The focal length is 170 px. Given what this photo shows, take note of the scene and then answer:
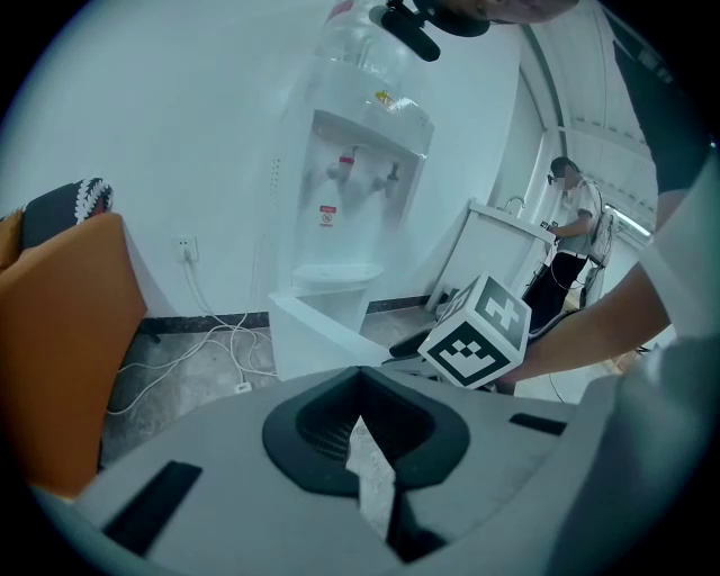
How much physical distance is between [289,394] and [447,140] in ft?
3.246

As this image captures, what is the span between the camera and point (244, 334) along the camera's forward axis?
0.648 meters

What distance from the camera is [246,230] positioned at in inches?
18.97

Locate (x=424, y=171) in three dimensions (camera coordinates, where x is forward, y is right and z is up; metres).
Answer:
(0.638, 0.290, 0.507)

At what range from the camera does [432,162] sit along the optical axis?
2.052 feet

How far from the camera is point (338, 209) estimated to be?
329mm

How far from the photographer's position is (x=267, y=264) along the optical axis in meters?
0.578

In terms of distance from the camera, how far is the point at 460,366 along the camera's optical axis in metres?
0.124

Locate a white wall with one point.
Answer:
[169,135]

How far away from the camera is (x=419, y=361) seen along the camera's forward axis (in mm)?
186

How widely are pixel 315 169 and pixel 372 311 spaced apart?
33.86 inches

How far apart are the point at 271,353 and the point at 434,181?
3.435ft

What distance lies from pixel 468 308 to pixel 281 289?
32.3 cm

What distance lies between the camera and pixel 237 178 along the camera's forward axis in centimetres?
38.7

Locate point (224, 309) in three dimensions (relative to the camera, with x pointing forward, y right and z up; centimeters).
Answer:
(58.8, -54.9, -9.6)

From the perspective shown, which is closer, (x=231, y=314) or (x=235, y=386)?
(x=235, y=386)

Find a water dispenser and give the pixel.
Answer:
(354,179)

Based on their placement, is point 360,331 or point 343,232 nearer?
point 343,232

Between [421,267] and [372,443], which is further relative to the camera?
[421,267]
